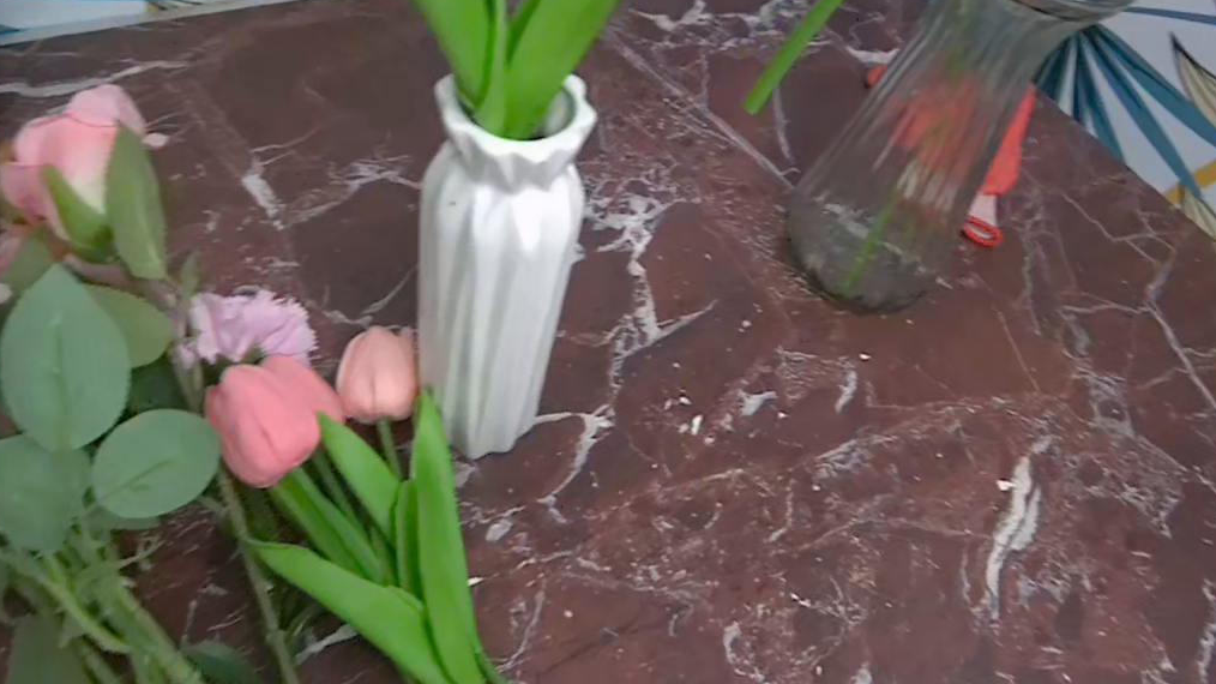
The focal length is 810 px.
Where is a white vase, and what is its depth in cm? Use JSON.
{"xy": [498, 187], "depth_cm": 27.6}
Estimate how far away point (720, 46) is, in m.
0.662
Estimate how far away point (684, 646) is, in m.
0.362
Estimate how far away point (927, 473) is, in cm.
45.1
